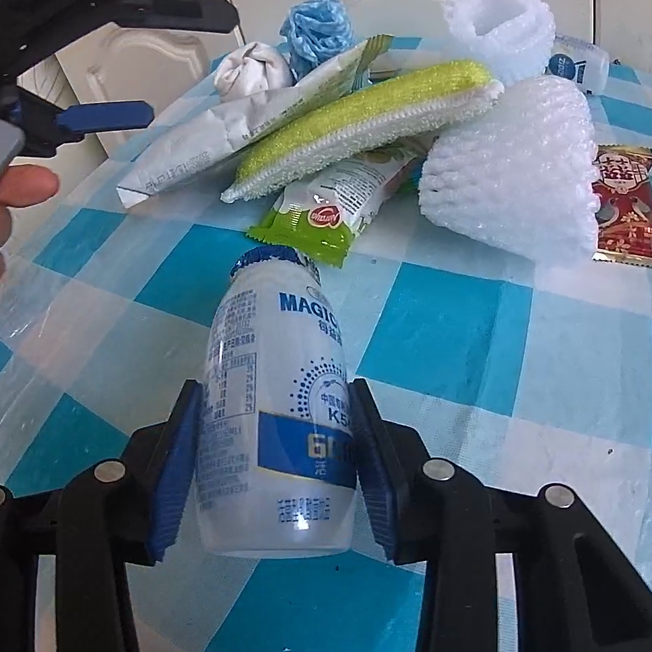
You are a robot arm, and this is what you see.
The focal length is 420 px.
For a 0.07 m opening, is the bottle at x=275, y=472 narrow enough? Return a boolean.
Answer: true
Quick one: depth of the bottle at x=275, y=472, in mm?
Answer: 85 mm or so.
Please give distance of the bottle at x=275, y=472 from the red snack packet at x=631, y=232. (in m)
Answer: Around 0.172 m, point to point.
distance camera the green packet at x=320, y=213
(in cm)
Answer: 17.3 cm.
